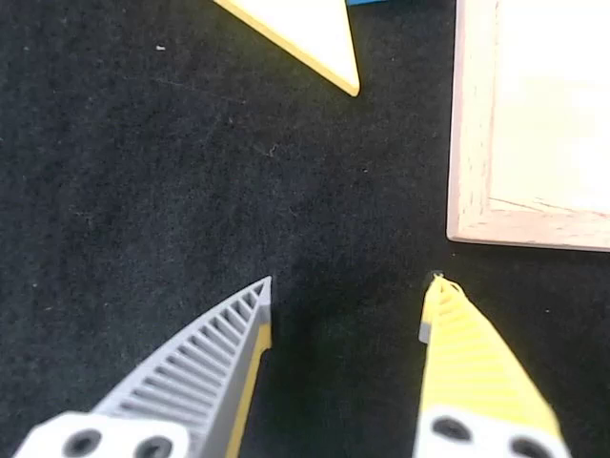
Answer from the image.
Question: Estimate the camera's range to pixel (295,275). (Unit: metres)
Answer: 0.136 m, roughly.

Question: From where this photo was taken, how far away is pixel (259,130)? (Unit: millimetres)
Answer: The camera is 140 mm from pixel (259,130).

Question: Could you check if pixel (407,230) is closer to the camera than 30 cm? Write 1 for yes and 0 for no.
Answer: 1

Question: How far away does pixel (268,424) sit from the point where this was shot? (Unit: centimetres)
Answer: Close to 13.2 cm.

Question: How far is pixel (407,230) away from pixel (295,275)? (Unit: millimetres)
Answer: Just about 38 mm.

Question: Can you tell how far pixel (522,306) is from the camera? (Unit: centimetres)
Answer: It's about 13.5 cm away.

